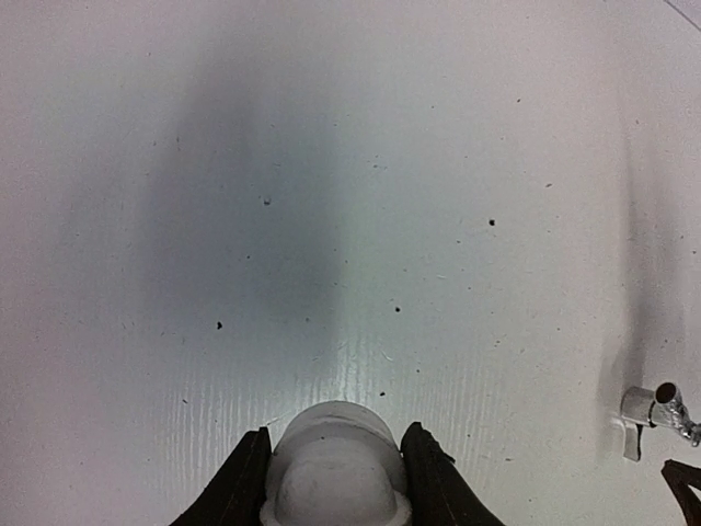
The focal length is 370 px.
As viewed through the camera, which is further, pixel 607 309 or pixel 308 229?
pixel 607 309

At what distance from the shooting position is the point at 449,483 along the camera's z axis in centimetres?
6.5

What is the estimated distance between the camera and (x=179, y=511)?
17.0 centimetres

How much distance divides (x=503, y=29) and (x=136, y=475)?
387 millimetres

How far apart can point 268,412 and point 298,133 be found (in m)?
0.151

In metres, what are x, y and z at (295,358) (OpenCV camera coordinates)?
(-0.024, 0.053, 0.188)

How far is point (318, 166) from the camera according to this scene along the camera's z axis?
19.7 cm

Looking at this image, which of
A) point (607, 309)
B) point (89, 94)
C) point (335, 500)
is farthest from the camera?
point (607, 309)

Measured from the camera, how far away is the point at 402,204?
203 mm

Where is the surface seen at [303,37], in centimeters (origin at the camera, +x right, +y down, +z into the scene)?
(-2.3, -13.3, 20.1)

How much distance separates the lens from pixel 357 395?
0.192 metres

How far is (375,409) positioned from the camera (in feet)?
0.634

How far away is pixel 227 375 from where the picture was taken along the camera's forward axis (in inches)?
7.16

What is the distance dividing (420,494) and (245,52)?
0.227 meters

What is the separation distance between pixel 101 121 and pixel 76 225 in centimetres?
6.3

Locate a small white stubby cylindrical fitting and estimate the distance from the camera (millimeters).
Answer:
[334, 482], 73 millimeters

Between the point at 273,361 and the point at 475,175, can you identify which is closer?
the point at 273,361

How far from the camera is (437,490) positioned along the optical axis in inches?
2.57
